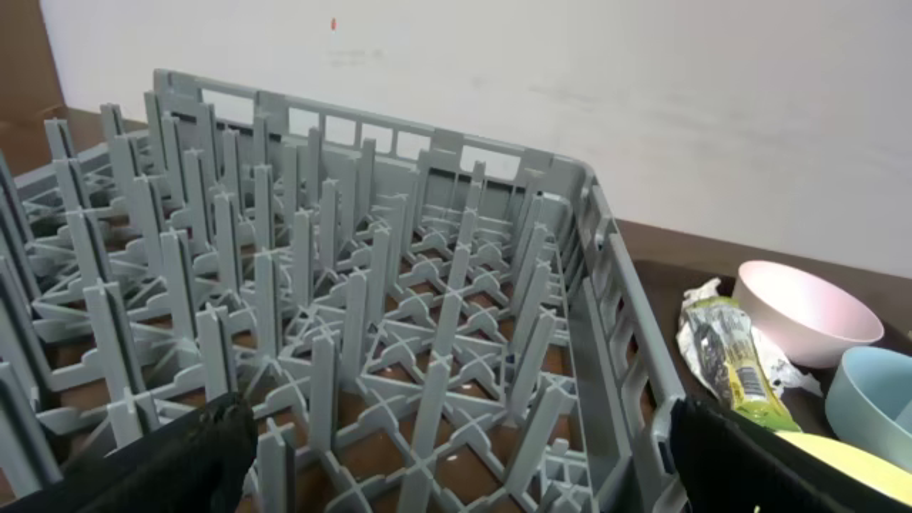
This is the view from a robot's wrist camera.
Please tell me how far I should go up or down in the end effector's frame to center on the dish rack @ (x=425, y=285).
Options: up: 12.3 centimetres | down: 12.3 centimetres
down: 12.3 centimetres
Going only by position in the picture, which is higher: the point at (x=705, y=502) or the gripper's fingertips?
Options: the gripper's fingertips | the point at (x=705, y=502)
the gripper's fingertips
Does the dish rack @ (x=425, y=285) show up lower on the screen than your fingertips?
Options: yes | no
no
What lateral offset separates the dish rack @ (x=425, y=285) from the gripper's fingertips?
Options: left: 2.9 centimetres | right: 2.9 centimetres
left: 2.9 centimetres
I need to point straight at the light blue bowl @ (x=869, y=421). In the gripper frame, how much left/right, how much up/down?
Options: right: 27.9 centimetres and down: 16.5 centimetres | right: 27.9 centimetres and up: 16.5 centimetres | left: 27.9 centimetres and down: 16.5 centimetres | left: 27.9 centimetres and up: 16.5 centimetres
right: 27.9 centimetres and down: 16.5 centimetres
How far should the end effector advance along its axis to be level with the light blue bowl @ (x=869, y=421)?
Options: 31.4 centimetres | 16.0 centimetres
16.0 centimetres
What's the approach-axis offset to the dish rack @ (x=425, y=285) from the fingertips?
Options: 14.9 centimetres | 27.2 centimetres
27.2 centimetres
